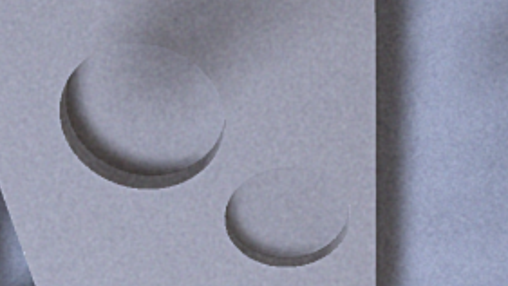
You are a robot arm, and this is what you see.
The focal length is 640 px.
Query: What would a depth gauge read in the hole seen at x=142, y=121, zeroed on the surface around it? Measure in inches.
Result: 0.3
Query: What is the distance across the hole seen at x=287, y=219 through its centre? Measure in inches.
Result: 1.4
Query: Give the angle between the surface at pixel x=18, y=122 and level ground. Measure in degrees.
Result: 0
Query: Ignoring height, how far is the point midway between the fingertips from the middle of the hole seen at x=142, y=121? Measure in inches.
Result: 1.1
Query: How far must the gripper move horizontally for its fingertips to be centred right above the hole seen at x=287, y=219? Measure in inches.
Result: 1.2
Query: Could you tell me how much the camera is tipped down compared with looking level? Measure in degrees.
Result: 59
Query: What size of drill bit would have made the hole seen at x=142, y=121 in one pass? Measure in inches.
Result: 1.7
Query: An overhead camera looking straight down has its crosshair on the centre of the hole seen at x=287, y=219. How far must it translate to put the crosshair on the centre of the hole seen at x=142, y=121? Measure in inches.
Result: 2.0
